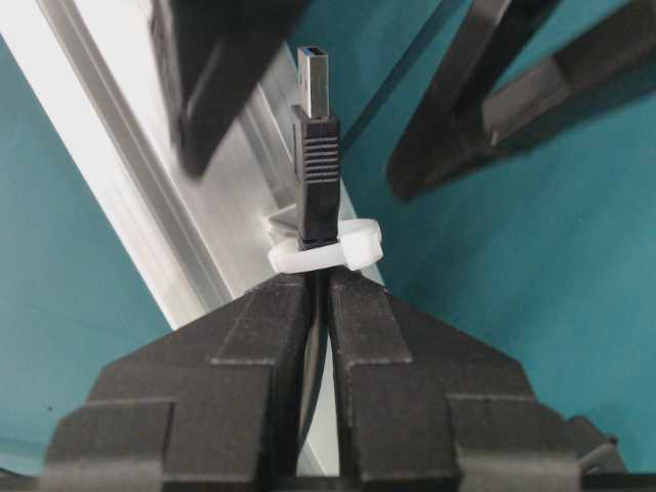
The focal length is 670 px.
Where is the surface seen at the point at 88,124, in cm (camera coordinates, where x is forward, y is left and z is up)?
(17.0, 6.0, 3.3)

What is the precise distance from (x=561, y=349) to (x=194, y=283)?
0.482ft

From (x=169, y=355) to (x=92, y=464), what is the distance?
0.021 m

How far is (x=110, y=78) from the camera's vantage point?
16.8cm

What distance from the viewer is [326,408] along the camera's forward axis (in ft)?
0.692

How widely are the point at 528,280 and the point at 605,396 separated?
0.225 ft

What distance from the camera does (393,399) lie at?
0.080 m

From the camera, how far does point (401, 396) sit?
0.081 metres

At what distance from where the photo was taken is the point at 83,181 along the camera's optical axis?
0.193 meters

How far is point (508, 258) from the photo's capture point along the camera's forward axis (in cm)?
23.7

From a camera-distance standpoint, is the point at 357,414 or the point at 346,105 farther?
the point at 346,105

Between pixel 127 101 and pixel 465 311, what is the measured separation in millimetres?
137

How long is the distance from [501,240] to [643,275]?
0.064m

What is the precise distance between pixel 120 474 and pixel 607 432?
0.822ft

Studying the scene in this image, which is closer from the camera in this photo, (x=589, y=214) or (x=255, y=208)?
(x=255, y=208)

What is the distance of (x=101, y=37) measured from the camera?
6.45 inches

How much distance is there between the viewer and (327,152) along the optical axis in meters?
0.114

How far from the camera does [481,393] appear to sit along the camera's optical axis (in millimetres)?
81

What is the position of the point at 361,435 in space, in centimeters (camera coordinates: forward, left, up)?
(7.9, -0.4, -2.1)

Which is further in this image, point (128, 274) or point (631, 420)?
point (631, 420)

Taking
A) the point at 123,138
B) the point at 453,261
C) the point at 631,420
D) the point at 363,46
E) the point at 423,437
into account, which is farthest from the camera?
the point at 631,420

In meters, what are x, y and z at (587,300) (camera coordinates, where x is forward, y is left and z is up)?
(0.251, -0.099, -0.017)

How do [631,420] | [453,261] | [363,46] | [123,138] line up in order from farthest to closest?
[631,420], [453,261], [363,46], [123,138]
